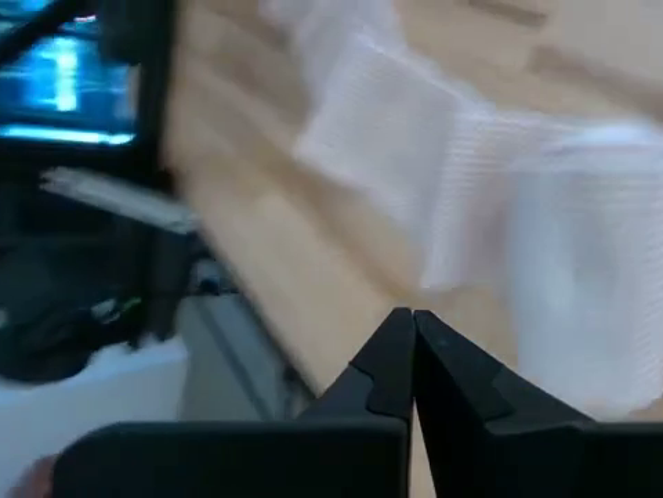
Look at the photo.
Q: The spot at pixel (44, 324) vs the roll at (598, 277), which is nearer the lens?
A: roll at (598, 277)
Q: The spot at pixel (289, 141) vs the spot at pixel (18, 403), which is nearer the lens?
A: spot at pixel (289, 141)
Q: The spot at pixel (260, 314) vs the spot at pixel (489, 378), which is nearer the lens?
A: spot at pixel (489, 378)
Q: The spot at pixel (391, 406) vs the spot at pixel (346, 230), which is nearer the lens?
A: spot at pixel (391, 406)
